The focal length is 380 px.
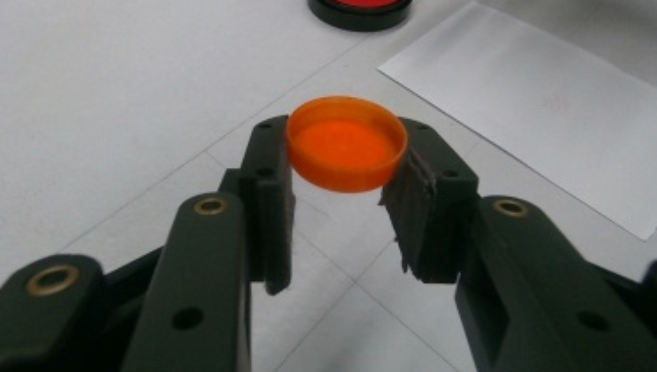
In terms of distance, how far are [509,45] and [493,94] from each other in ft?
0.16

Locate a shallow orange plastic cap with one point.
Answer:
[346,142]

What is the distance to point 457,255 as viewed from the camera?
89 mm

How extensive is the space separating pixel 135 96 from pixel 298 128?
0.410 feet

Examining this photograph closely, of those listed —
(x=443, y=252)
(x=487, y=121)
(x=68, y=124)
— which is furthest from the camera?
(x=487, y=121)

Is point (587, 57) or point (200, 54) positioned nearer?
point (200, 54)

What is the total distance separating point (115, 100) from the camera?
0.19m

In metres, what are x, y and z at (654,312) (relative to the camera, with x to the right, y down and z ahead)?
(0.053, 0.021, 0.065)

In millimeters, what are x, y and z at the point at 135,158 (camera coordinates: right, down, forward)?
(-88, -13, 170)

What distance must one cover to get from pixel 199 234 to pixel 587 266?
0.07 meters

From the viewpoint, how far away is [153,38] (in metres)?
0.22

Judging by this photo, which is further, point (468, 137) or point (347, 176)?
point (468, 137)

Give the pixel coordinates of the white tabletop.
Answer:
(89, 89)

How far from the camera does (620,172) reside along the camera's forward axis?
0.19m

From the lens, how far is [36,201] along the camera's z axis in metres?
0.15

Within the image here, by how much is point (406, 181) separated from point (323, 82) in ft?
0.41

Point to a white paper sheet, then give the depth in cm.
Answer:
(549, 105), 21.2 cm

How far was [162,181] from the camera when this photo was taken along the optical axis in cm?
16.5

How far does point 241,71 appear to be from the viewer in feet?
0.68

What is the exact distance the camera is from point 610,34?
25.4 centimetres
